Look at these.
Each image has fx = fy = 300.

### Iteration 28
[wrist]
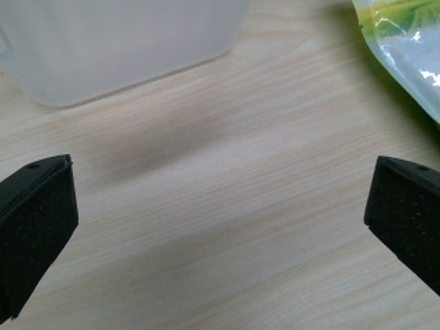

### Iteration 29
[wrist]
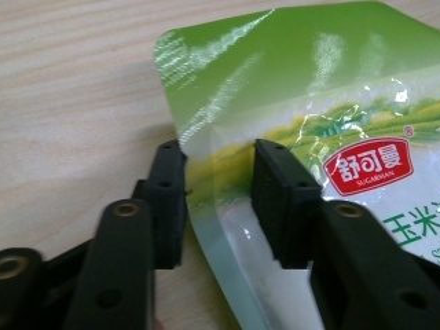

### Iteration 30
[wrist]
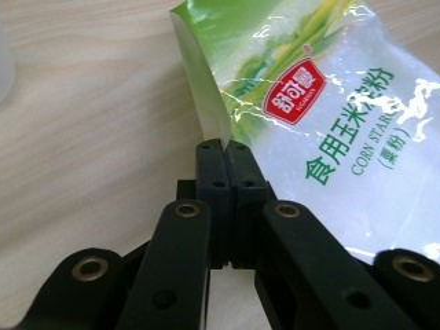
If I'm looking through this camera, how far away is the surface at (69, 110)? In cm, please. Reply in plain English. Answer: Roughly 13.2 centimeters.
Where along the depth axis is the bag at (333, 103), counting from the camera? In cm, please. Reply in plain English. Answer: Somewhere near 14.0 centimeters.
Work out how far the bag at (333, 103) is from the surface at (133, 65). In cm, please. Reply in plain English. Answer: Best guess: 9.9 centimeters.
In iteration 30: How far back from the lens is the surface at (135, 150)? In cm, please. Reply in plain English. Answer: Its depth is about 13.6 centimeters.
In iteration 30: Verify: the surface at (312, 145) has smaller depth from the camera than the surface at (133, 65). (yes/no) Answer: yes
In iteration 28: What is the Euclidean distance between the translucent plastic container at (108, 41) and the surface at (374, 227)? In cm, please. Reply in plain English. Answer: Approximately 13.1 centimeters.
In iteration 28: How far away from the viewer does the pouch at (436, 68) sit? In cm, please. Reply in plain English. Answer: It's roughly 19.4 centimeters from the lens.
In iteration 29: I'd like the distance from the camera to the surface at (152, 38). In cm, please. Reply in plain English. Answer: Close to 13.5 centimeters.
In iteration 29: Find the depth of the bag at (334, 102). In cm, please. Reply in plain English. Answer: Maybe 11.0 centimeters.
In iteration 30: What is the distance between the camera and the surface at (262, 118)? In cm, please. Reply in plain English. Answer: It's 13.0 centimeters away.
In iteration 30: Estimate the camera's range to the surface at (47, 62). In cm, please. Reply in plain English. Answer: Looks like 13.6 centimeters.
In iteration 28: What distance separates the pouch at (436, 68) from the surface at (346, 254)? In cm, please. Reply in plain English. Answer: 13.2 centimeters or so.
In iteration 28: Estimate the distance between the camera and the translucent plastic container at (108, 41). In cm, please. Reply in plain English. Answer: Close to 13.4 centimeters.
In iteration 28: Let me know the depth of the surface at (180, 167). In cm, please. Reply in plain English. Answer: About 16.4 centimeters.
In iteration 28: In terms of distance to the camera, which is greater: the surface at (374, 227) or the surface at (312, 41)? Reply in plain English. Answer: Probably the surface at (312, 41).
